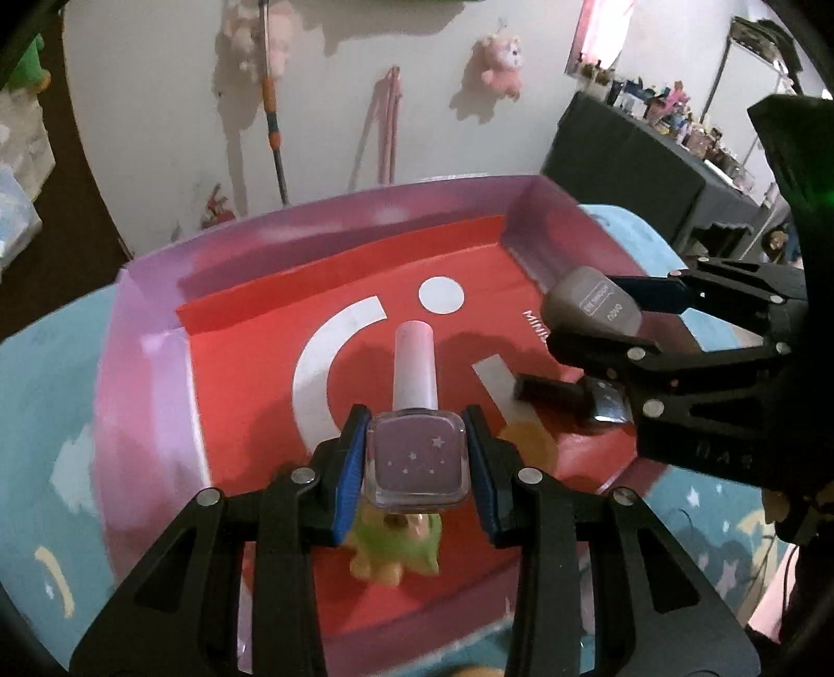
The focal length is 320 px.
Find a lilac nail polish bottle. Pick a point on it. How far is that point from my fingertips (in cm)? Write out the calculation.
Where the fingertips would meet: at (413, 416), depth ≈ 13.1 cm
Lilac nail polish bottle: at (416, 453), depth ≈ 10.0 cm
Ahead = object depth − fingertip depth = 10.0 − 13.1 = -3.1 cm
Right of the fingertips ≈ 0.1 cm
Down from the fingertips ≈ 0.5 cm
Total distance = √(ahead² + right² + down²) = √((-3.1)² + 0.1² + 0.5²) = 3.1 cm
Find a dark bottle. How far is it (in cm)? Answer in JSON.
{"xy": [574, 399], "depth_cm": 17.2}
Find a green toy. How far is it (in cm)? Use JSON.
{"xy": [396, 547], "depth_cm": 10.6}
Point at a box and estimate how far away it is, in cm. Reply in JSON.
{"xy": [146, 334], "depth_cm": 14.8}
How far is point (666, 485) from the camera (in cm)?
15.8
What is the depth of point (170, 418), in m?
0.146
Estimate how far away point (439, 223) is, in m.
0.231
